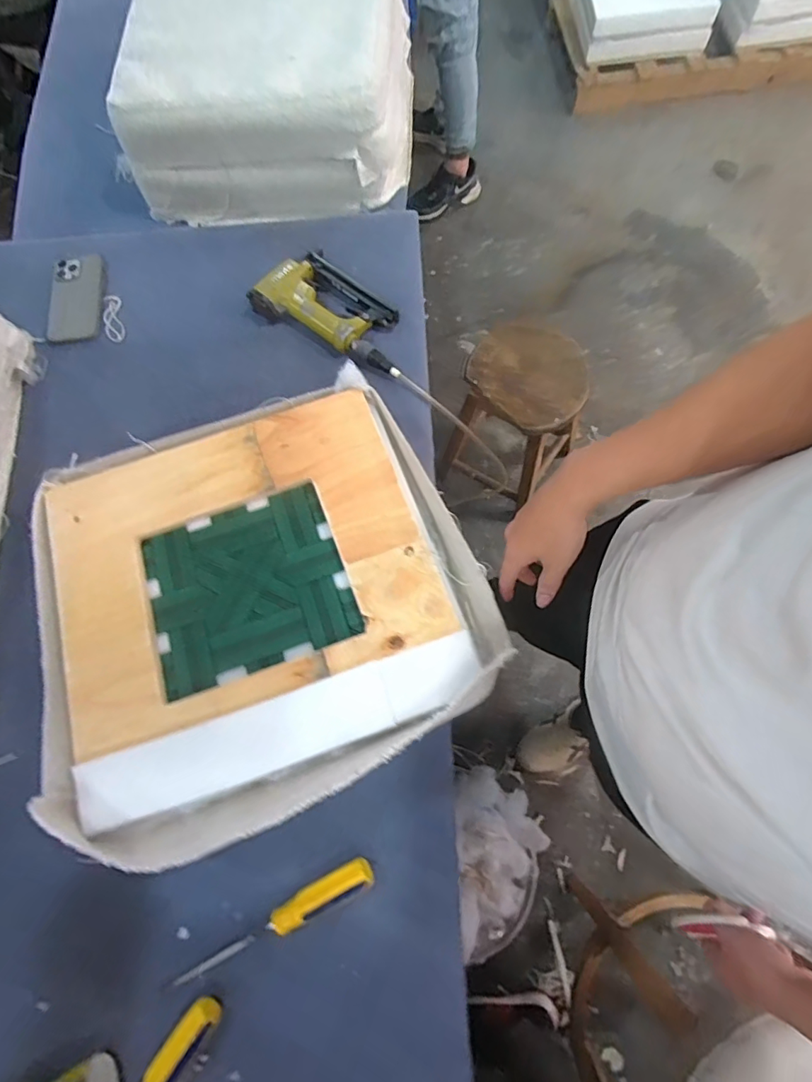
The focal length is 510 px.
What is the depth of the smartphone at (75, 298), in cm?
84.3
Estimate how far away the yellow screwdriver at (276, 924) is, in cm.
55.3
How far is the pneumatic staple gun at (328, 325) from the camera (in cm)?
79.1
